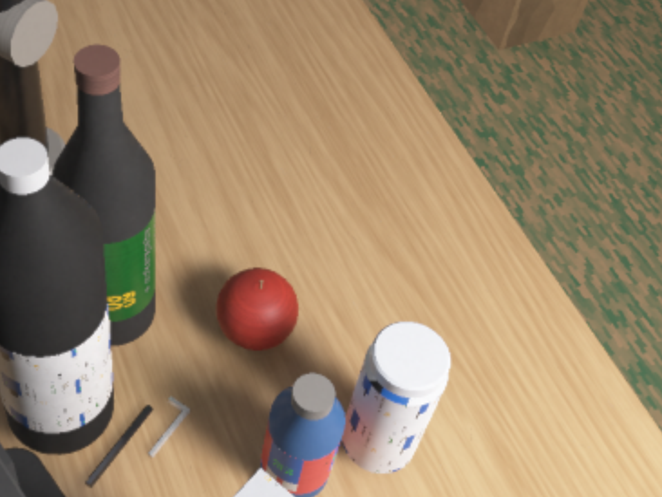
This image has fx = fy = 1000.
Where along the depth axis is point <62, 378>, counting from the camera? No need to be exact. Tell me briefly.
Point <62, 378> is at a depth of 697 millimeters.
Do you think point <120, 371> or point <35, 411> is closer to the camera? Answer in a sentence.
In this photo, of point <120, 371> and point <35, 411>, the one closer to the camera is point <35, 411>.
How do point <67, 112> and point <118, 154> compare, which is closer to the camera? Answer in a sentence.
Of point <67, 112> and point <118, 154>, the one in front from the camera's view is point <118, 154>.
